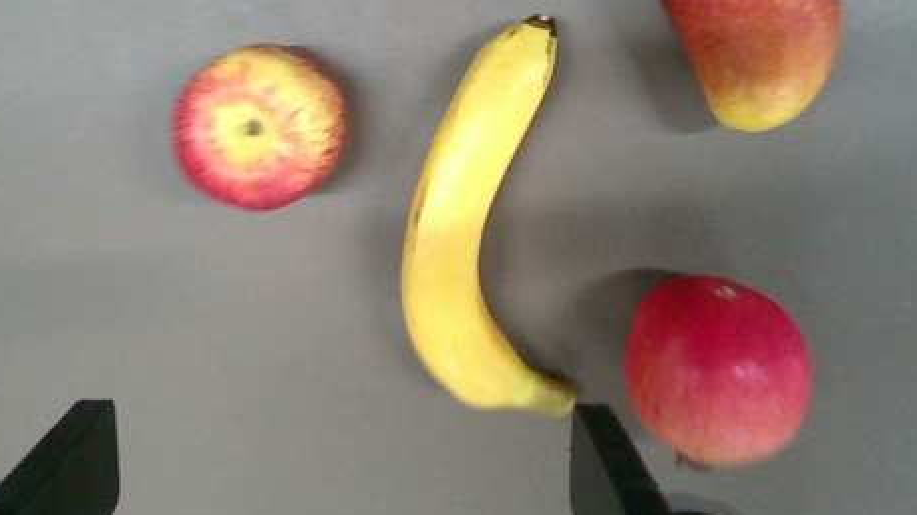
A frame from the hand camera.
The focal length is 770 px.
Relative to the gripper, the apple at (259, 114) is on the left.
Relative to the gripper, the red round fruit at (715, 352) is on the right.
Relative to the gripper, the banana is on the right.
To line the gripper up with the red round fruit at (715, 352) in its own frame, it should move 14.2 centimetres right and 3.3 centimetres down.
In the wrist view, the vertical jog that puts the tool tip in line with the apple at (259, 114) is 6.4 centimetres up.
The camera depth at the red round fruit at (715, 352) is 31.3 centimetres.
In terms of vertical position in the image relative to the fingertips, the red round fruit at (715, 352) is further up.
